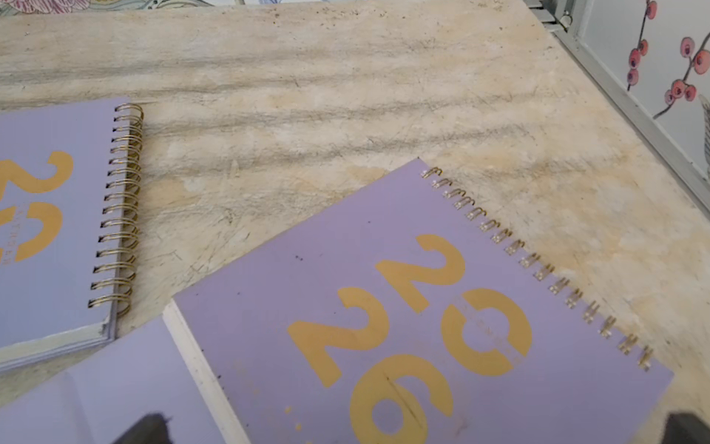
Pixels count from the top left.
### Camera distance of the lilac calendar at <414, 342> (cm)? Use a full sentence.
The scene depth at the lilac calendar at <414, 342> is 20.4 cm.

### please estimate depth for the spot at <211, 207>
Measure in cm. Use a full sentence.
The spot at <211, 207> sits 27.3 cm from the camera.

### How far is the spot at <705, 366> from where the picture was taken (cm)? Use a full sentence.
The z-distance from the camera to the spot at <705, 366> is 20.4 cm.

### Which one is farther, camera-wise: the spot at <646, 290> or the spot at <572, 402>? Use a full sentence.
As for the spot at <646, 290> and the spot at <572, 402>, the farther away is the spot at <646, 290>.

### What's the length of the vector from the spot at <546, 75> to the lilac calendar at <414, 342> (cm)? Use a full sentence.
distance from the spot at <546, 75> to the lilac calendar at <414, 342> is roughly 24.1 cm

